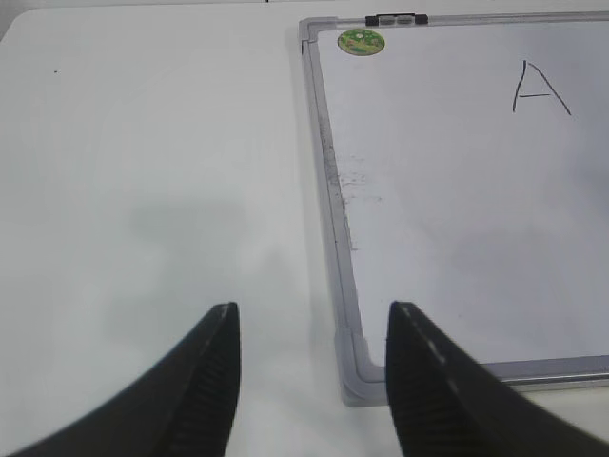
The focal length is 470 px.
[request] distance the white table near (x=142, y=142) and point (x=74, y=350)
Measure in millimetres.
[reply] 202
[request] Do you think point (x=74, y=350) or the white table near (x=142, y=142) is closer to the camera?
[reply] point (x=74, y=350)
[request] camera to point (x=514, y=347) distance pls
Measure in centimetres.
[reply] 31.3
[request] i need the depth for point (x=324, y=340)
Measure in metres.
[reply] 0.323
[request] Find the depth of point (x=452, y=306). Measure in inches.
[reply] 13.0
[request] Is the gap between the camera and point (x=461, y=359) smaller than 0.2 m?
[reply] yes
